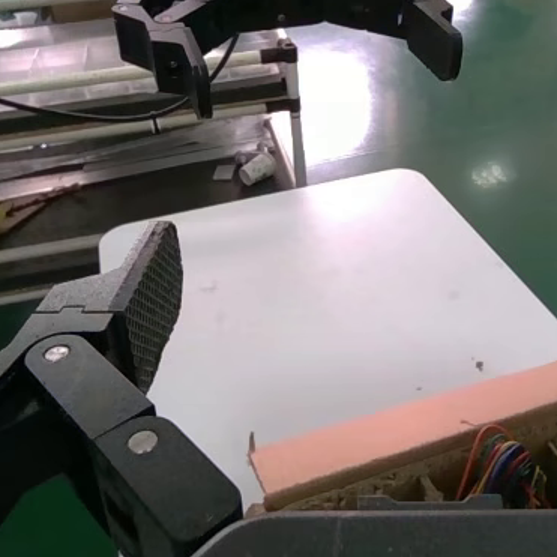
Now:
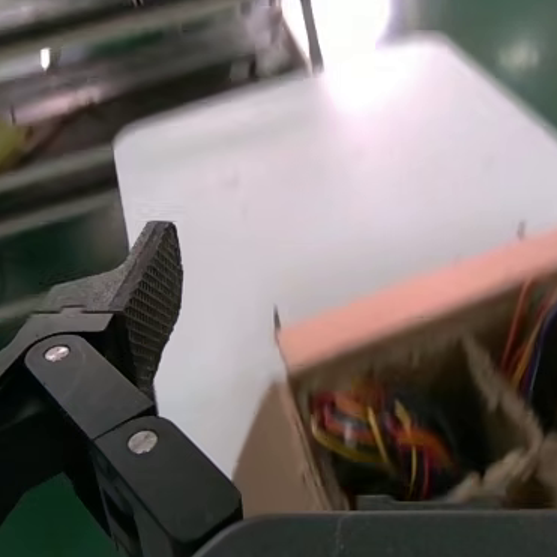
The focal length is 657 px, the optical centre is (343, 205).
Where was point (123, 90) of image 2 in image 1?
[108, 179]
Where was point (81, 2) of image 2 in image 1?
[84, 96]
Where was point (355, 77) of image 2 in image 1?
[336, 192]
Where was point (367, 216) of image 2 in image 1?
[337, 334]
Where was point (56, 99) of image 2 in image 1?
[40, 182]
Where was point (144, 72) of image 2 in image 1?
[132, 163]
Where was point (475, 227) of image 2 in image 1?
[438, 354]
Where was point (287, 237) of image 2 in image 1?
[259, 347]
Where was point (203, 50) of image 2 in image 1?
[190, 148]
